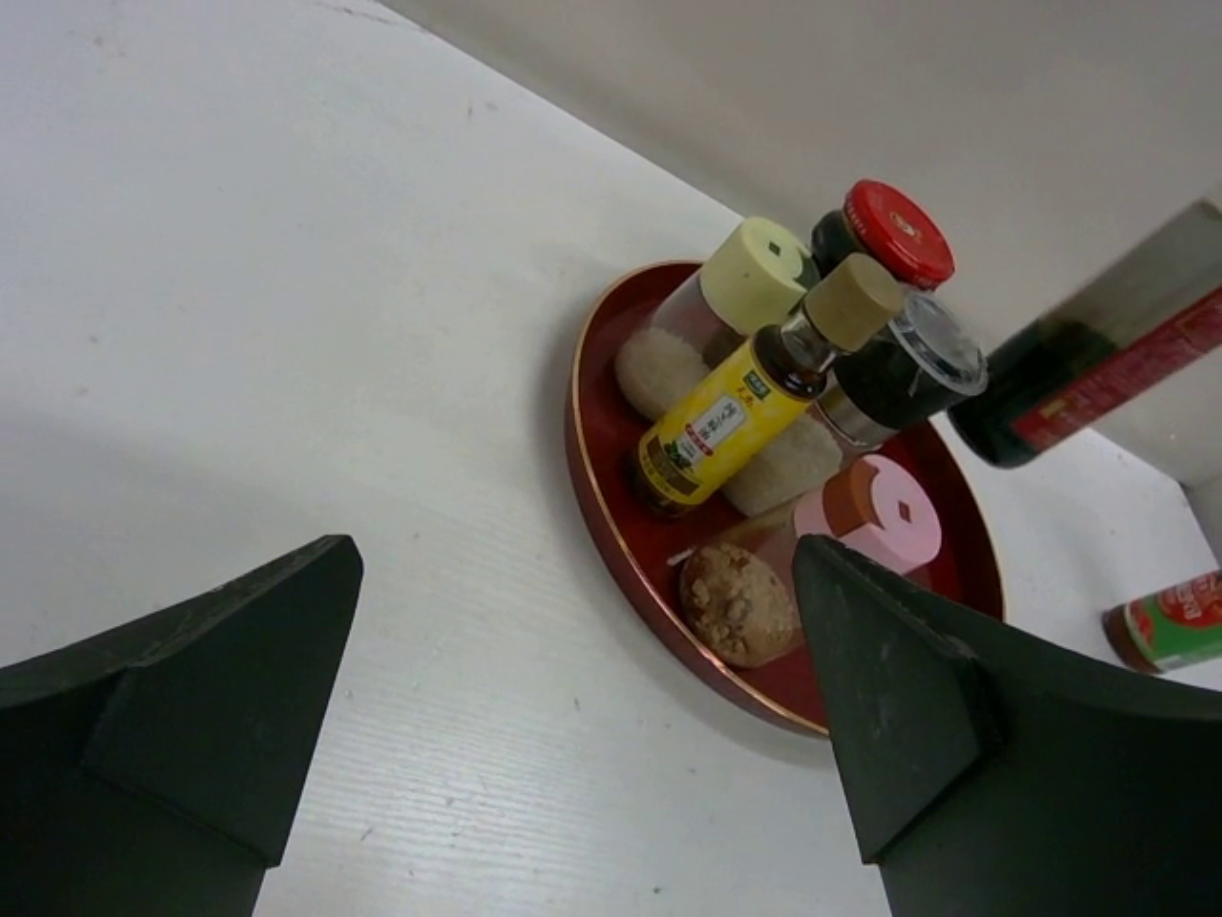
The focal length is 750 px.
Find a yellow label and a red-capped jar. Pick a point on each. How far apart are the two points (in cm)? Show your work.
Yellow label: pixel (711, 434), depth: about 32.2 cm
Red-capped jar: pixel (881, 224), depth: about 34.8 cm
Gap in the image plane: about 13.1 cm
Depth gap = 34.8 - 32.2 = 2.6 cm
Total distance = sqrt(gap in the image plane^2 + depth gap^2) = sqrt(13.1^2 + 2.6^2) = 13.4 cm
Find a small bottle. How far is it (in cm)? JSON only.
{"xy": [770, 381], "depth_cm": 29.6}
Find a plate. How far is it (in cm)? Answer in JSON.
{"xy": [604, 428], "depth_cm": 38.0}
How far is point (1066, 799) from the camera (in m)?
0.063
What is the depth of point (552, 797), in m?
0.273
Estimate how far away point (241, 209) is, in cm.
34.1
